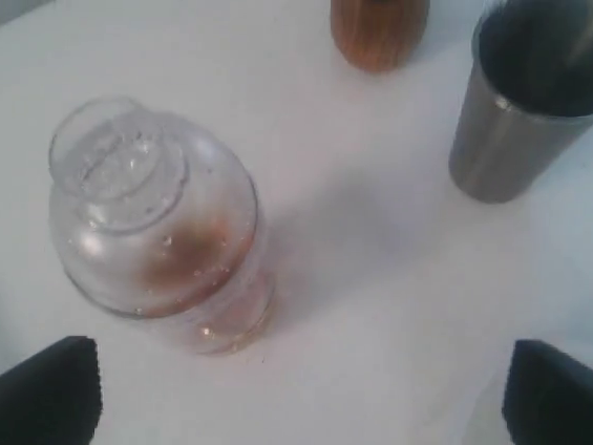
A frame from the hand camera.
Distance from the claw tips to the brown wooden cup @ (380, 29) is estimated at 318 millimetres.
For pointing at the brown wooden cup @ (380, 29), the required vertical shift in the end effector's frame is up.
